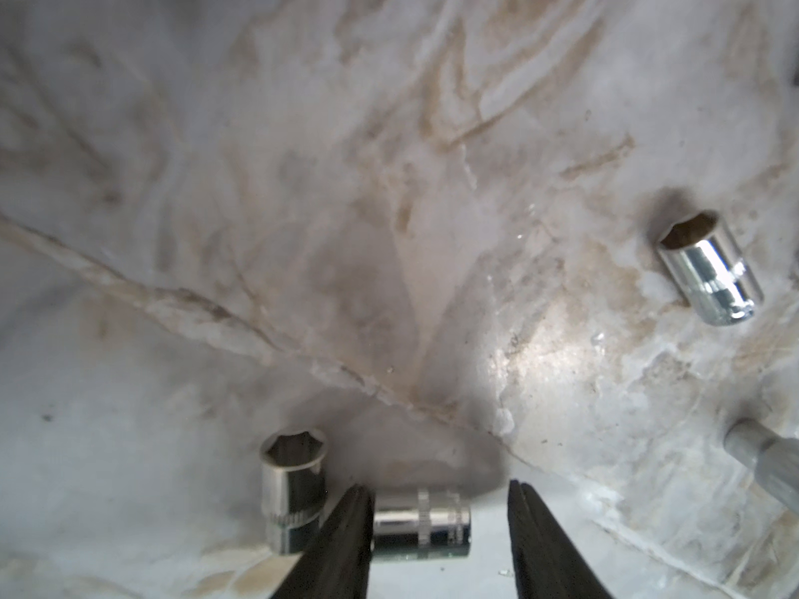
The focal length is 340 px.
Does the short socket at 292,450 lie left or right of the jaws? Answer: Left
